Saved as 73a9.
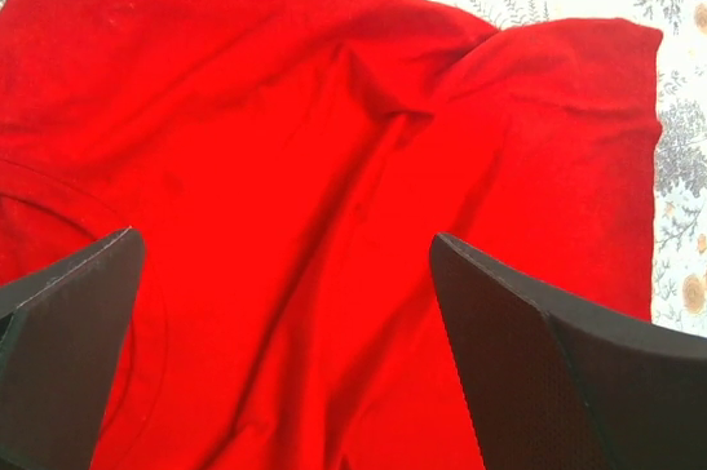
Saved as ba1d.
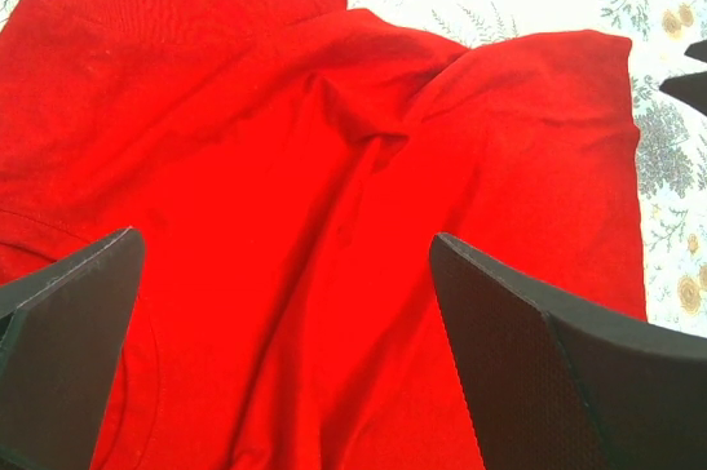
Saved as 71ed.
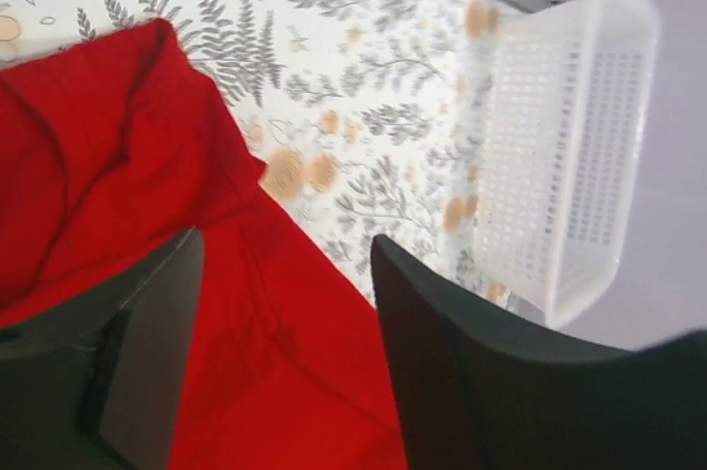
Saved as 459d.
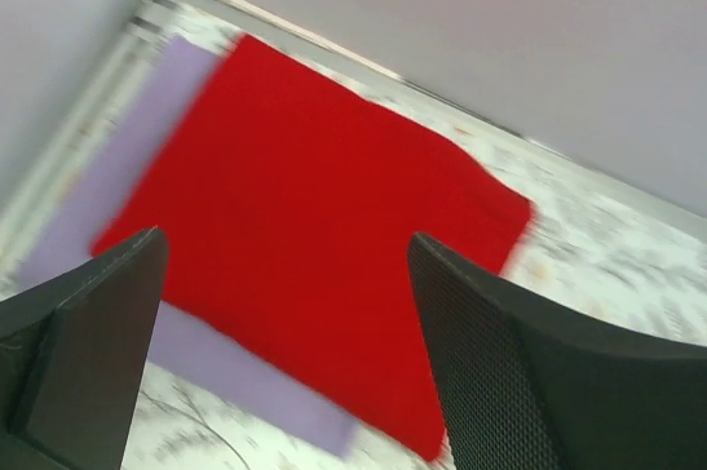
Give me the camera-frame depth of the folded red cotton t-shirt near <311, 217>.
Roughly 36.2 cm
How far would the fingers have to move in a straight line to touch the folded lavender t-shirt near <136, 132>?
Roughly 24.8 cm
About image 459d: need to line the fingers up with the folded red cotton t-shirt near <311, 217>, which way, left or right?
Right
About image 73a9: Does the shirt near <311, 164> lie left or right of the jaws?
Right
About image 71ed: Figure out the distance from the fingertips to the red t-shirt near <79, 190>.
Roughly 14.1 cm
